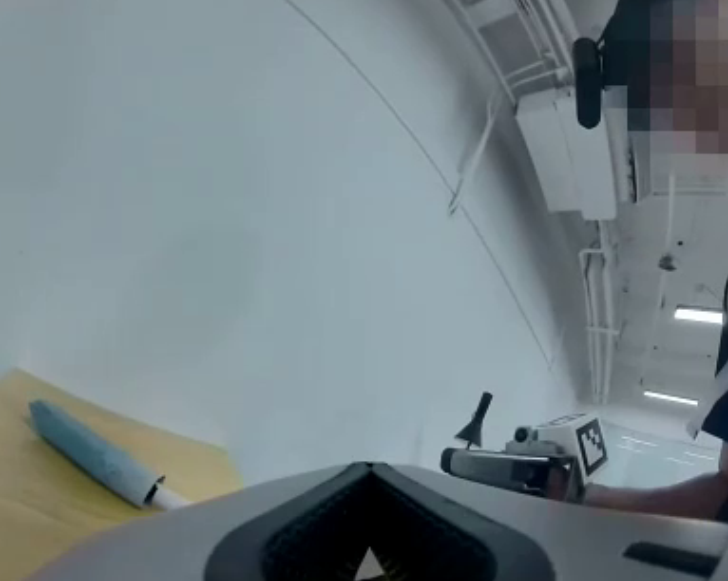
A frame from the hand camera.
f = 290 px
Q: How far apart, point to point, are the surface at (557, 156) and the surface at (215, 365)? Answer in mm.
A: My estimate is 2142 mm.
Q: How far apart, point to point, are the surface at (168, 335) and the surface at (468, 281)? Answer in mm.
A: My estimate is 1387 mm.
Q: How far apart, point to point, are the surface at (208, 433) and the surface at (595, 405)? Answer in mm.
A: My estimate is 6717 mm.
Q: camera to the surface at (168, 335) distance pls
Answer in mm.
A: Depth: 643 mm.
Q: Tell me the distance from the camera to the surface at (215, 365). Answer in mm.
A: Roughly 719 mm.
